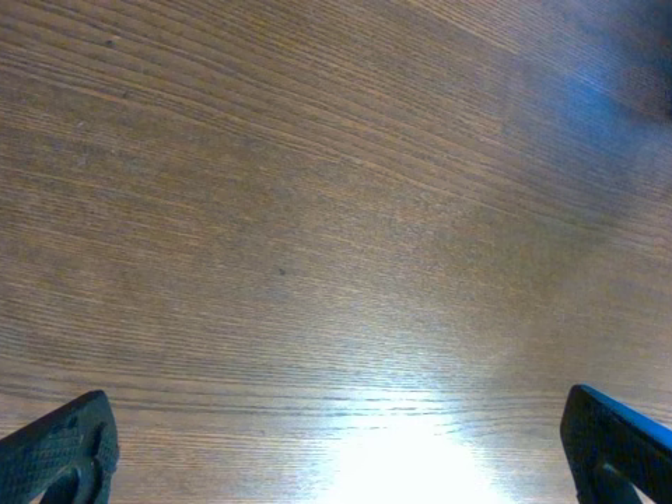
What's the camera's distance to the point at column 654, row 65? It's roughly 350 mm from the lens.
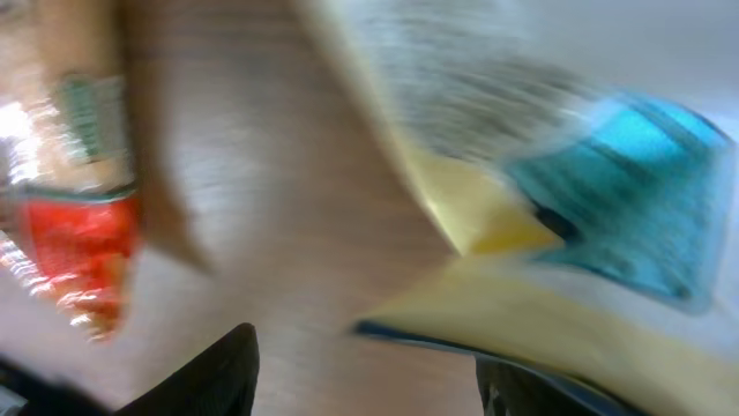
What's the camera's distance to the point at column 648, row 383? It's roughly 115 mm from the lens.
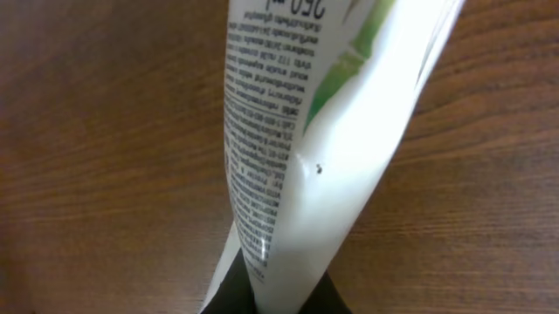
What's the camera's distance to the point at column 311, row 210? It's roughly 64 mm from the lens.
